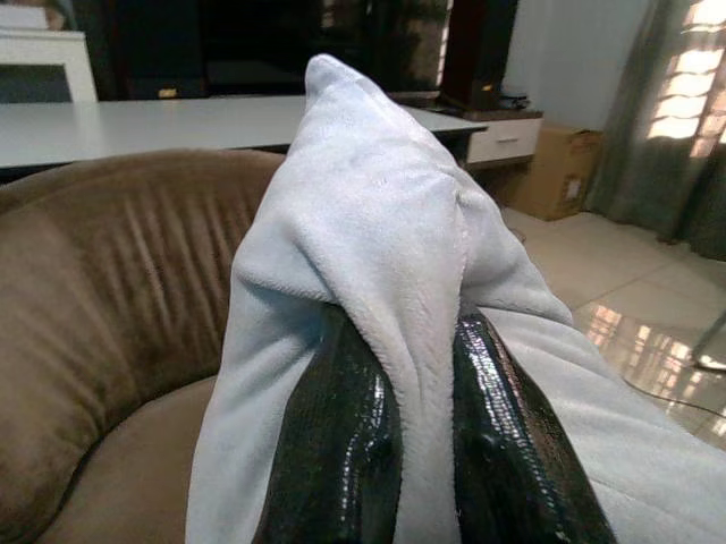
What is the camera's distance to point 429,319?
0.231 ft

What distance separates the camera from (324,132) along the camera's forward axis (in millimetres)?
148

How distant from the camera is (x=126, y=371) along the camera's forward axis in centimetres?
68.9

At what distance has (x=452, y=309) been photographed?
2.94 inches

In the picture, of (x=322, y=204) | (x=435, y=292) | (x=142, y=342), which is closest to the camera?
(x=435, y=292)

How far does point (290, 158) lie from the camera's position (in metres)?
0.140

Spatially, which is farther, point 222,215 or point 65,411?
point 222,215

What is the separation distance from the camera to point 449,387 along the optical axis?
68 millimetres

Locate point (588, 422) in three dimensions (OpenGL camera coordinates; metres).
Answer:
(0.047, -0.032, -0.096)

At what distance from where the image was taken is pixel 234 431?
10.7 centimetres

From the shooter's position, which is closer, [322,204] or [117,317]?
[322,204]

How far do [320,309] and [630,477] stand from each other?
6.5cm

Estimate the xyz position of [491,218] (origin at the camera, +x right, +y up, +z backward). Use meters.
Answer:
(0.033, 0.013, -0.116)

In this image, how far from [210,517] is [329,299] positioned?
0.199 ft

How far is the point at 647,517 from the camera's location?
7.8 cm

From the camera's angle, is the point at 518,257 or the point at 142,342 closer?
the point at 518,257

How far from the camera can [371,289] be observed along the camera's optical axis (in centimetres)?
7.2

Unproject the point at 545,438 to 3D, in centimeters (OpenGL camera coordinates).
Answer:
(2.4, -2.2, -6.1)

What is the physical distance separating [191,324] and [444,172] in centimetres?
70.4

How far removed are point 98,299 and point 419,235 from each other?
27.32 inches

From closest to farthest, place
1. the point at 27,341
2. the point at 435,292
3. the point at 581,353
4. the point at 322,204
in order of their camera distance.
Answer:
the point at 435,292 < the point at 322,204 < the point at 581,353 < the point at 27,341

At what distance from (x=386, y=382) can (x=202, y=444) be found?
0.237 ft

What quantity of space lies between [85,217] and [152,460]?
14.07 inches
